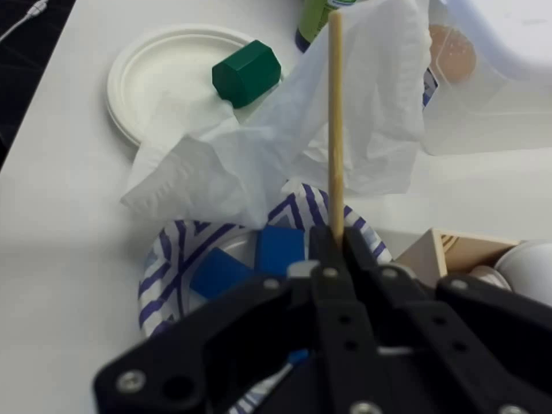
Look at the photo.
- Range to the chopstick located at (336, 126)?
- roughly 16.7 cm
- If I drew a straight line from the plate located at (162, 69) to the faceted green block located at (245, 75), how long would it be?
- roughly 7.7 cm
- What is the Euclidean distance between the chopstick located at (336, 126) and the table located at (59, 259)?
- roughly 19.2 cm
- Checking: how far is the table located at (59, 259) from my camera right now?
- roughly 25.5 cm
- What's the distance between the spot at pixel (472, 81) and the striped bowl located at (153, 299)?
- roughly 25.9 cm
- The plate located at (162, 69) vs the striped bowl located at (153, 299), which is nearer the lens?
- the striped bowl
